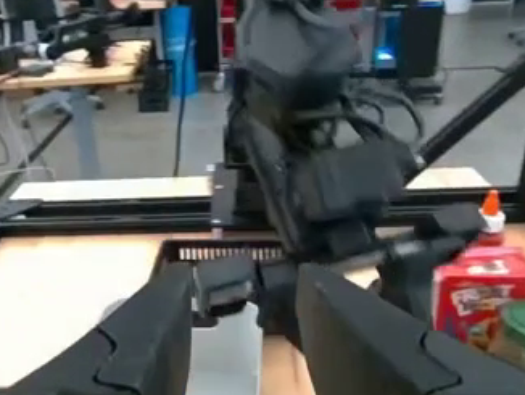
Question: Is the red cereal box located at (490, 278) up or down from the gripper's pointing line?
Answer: It's down in the gripper's frame.

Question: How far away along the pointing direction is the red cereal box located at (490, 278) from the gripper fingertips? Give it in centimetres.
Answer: 22.2 centimetres ahead.

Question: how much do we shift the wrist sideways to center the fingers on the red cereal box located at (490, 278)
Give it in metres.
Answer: Looks like 0.190 metres to the right.

